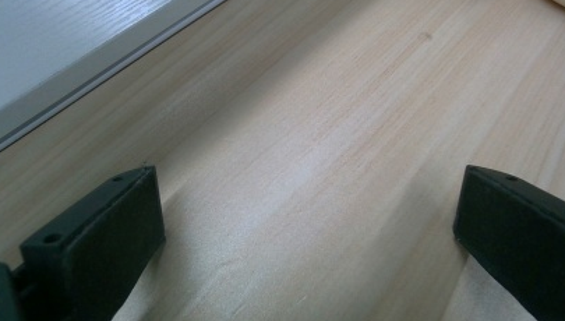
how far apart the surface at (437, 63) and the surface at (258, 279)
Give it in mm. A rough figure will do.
115 mm
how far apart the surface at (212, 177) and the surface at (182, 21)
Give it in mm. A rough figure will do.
76 mm
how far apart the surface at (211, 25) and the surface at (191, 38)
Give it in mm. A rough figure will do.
11 mm
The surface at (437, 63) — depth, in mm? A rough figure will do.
131 mm
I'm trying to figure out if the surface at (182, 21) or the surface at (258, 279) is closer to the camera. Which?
the surface at (258, 279)
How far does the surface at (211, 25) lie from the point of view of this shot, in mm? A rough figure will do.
139 mm
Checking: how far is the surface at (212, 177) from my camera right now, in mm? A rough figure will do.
106 mm
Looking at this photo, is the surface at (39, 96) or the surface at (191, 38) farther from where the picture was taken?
the surface at (191, 38)
